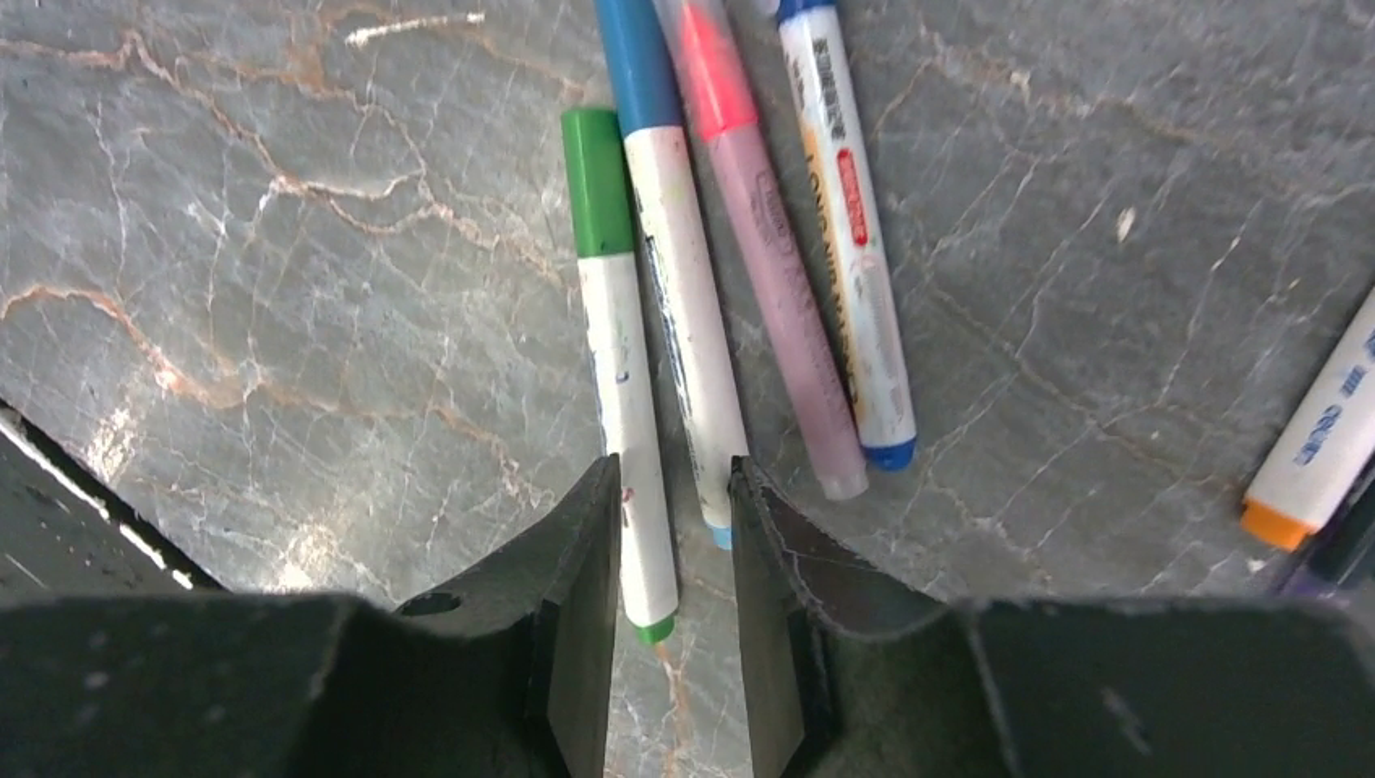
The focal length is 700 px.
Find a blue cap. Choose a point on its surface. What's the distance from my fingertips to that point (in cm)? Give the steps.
Where the fingertips would meet: pixel (676, 470), depth ≈ 15.0 cm
Blue cap: pixel (633, 36), depth ≈ 13.7 cm
Forward = object depth - fingertip depth = 13.7 - 15.0 = -1.3 cm
Right of the fingertips ≈ -0.8 cm
Down from the fingertips ≈ -8.6 cm
Total distance = √(forward² + right² + down²) = √((-1.3)² + (-0.8)² + (-8.6)²) = 8.7 cm
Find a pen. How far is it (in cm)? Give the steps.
Location: (723, 112)
Edges: (743, 252), (793, 236)
Size in the image = √((793 - 743)² + (252 - 236)²) = 52 px
Physical size ≈ 1.0 cm
Distance from the camera = focal length · physical size / size in the image = 700 · 1.0 / 52 = 13.5 cm
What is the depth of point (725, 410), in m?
0.15
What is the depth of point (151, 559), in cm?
20.4
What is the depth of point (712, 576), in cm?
17.3
